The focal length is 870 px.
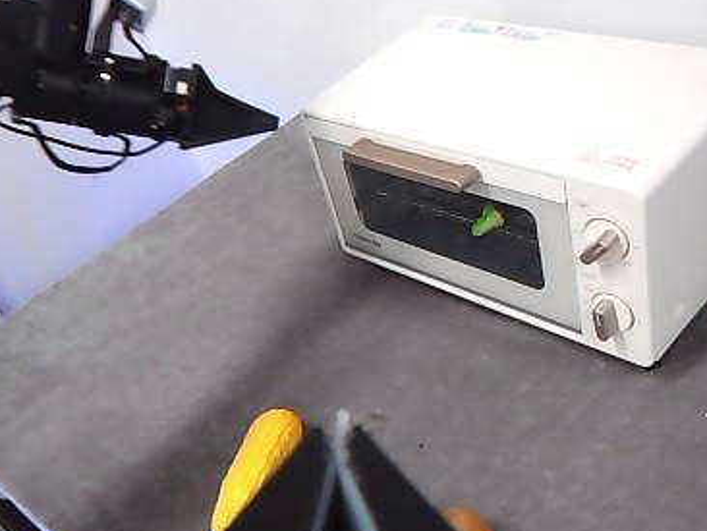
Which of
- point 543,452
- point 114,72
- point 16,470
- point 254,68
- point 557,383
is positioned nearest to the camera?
point 114,72

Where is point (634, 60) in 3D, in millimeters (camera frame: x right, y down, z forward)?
(237, -173, 744)

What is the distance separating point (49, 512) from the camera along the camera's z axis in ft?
2.534

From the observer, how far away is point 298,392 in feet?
2.687

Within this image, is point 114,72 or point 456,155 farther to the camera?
point 456,155

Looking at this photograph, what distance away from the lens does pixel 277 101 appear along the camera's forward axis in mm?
1484

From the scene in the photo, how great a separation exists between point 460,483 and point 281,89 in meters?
0.915

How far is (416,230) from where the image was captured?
828 millimetres

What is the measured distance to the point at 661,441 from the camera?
68.8 cm

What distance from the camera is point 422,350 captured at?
2.709 feet

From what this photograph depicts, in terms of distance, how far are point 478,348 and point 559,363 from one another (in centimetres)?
7.7

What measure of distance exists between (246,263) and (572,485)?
46.9 cm

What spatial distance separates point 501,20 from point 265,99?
22.07 inches

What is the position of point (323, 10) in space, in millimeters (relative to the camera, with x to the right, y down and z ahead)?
(-43, -367, 1258)

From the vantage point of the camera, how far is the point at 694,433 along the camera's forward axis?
68.7 centimetres

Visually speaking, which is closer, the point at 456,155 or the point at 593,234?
the point at 593,234

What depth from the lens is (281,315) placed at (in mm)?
911

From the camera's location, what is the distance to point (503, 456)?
0.711 meters

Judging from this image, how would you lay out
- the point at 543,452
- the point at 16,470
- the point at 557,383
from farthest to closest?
1. the point at 16,470
2. the point at 557,383
3. the point at 543,452

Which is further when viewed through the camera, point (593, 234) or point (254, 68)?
point (254, 68)

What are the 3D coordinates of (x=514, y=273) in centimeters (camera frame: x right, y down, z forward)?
(14.1, 0.7, 76.2)

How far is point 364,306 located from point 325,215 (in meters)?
0.179

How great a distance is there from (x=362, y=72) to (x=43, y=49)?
32.9 cm
